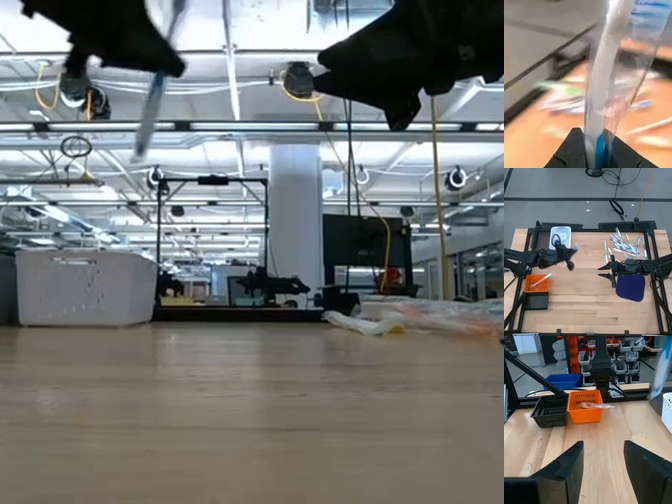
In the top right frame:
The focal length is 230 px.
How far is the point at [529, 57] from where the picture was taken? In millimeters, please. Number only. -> 2543
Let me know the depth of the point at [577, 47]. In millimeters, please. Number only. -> 2716
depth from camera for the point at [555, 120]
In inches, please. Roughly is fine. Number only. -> 19
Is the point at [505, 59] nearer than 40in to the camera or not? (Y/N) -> N
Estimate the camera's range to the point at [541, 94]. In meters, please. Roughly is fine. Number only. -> 0.55
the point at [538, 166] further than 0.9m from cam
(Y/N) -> N
